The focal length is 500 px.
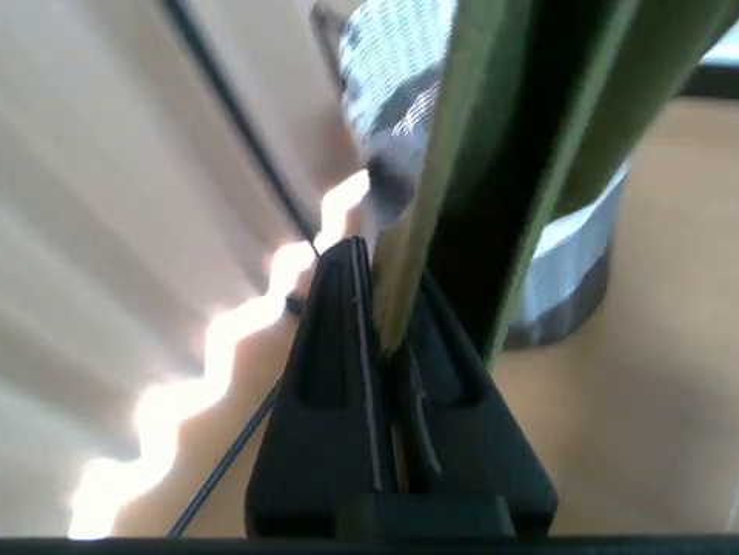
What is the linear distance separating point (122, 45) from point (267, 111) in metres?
0.301

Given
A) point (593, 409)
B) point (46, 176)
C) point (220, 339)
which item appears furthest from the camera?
point (220, 339)

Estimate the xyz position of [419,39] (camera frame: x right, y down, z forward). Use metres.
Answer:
(0.078, -0.388, 0.835)

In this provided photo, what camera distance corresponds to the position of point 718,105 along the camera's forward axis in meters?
1.083

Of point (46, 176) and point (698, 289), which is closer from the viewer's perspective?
point (46, 176)

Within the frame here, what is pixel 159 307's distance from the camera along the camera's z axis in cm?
87.7

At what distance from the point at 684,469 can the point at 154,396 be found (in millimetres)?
859

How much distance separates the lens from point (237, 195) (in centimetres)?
94.1

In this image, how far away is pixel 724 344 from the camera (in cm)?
78.8

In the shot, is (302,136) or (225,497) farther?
(302,136)

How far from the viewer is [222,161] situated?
884 mm

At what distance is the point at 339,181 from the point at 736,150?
77.3 centimetres

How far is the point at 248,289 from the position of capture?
1032 mm

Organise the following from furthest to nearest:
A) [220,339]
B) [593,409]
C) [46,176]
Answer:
[220,339], [593,409], [46,176]

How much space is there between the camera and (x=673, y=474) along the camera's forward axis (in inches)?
27.73

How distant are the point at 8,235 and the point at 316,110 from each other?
2.031 ft

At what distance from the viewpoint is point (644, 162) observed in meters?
1.047

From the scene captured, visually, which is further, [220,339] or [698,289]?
[220,339]

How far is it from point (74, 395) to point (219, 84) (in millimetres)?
571

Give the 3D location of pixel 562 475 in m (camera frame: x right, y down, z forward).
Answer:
(0.268, 0.277, 0.734)

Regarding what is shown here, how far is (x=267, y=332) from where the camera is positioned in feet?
3.405

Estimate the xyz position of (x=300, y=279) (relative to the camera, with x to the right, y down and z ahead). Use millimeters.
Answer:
(-152, 4, 1093)

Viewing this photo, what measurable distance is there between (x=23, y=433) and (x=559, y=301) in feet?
2.671
